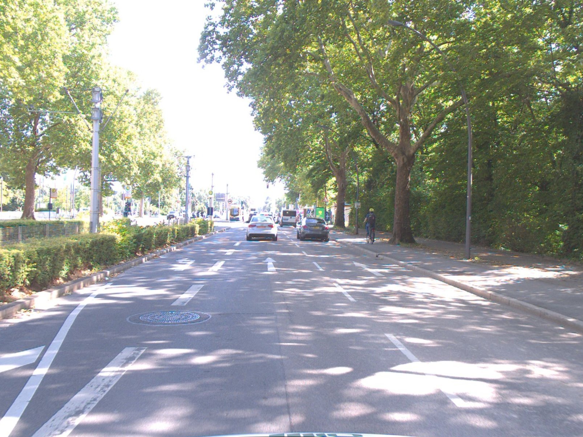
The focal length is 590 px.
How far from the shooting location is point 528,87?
19.8m

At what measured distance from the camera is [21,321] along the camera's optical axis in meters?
8.54

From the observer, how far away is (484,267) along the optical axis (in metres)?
17.2

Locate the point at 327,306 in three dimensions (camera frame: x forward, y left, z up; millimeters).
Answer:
(9813, -605, -1393)

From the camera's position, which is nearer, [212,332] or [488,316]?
[212,332]

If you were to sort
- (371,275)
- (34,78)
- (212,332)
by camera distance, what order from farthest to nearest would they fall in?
(34,78) → (371,275) → (212,332)

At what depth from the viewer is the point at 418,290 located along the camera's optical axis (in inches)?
496

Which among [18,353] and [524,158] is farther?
[524,158]

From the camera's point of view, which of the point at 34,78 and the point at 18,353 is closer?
the point at 18,353

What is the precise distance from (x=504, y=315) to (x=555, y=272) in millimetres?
6873

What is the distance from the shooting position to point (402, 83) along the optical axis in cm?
3174

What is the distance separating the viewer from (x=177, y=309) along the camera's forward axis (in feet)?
29.9

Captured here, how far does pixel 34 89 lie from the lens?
1624 inches

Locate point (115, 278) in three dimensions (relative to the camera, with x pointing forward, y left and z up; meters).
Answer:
(14.17, 4.26, -1.37)

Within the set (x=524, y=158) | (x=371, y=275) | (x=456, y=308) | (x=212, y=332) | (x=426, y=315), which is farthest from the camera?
(x=524, y=158)

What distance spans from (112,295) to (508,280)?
8891mm

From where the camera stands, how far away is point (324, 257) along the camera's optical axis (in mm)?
20990

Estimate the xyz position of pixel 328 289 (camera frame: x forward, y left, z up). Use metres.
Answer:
(12.16, -0.76, -1.39)

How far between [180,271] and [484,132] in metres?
17.8

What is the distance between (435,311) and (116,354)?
215 inches

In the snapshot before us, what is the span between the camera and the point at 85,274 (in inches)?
538

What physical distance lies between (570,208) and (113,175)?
6517 centimetres

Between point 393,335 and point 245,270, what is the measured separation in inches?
336
